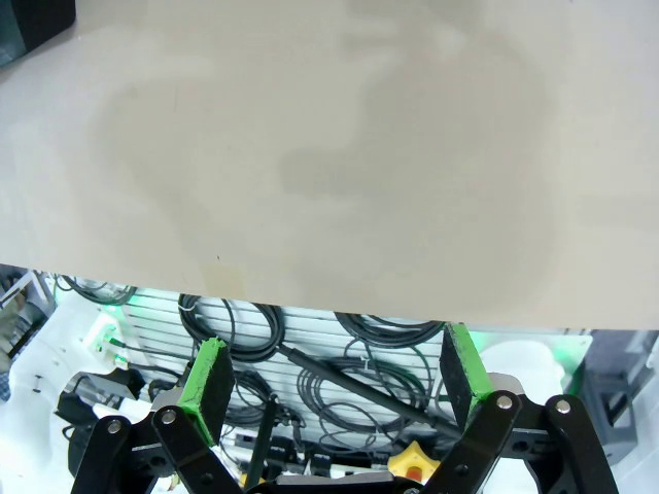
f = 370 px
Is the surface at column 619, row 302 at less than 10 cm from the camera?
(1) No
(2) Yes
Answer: (1) No
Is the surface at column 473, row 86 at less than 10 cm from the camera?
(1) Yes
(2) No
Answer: (2) No
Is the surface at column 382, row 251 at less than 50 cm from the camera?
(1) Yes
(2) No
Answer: (1) Yes
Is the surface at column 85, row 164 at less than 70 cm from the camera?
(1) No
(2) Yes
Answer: (2) Yes
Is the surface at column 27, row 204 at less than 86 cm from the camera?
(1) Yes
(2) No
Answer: (1) Yes
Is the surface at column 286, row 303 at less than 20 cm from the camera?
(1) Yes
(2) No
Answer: (2) No
